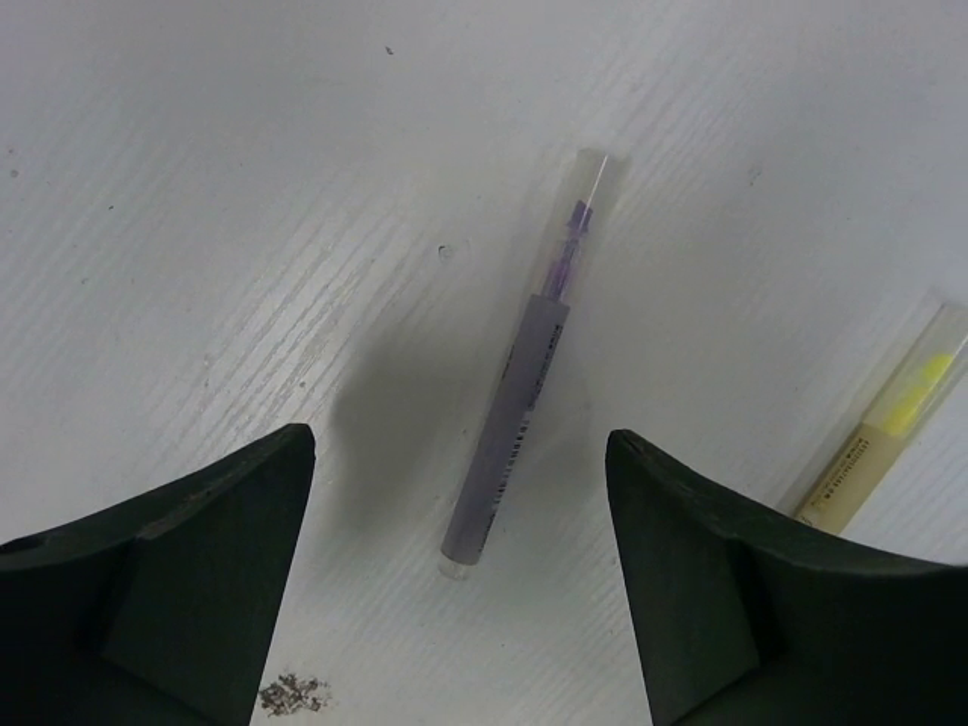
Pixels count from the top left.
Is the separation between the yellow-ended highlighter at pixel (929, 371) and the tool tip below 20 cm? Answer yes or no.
Yes.
